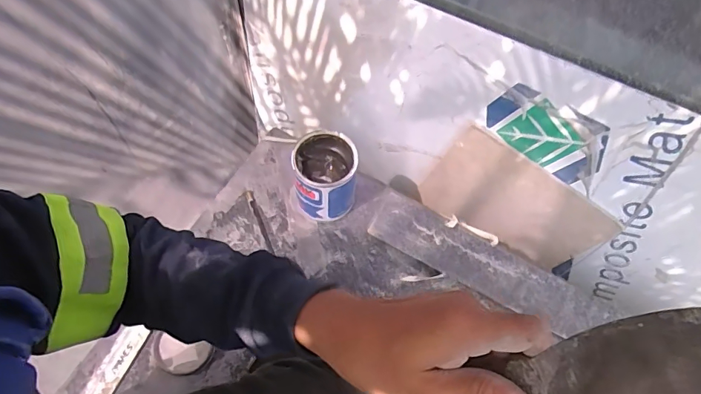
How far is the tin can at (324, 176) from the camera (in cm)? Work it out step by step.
Edges: (324, 131), (324, 222)
Real size: about 14.6 cm
Apparent size = 222 - 131 = 91 px
Focal length: about 430 px
Distance = focal length * real size / apparent size = 430 * 14.6 / 91 = 69.0 cm
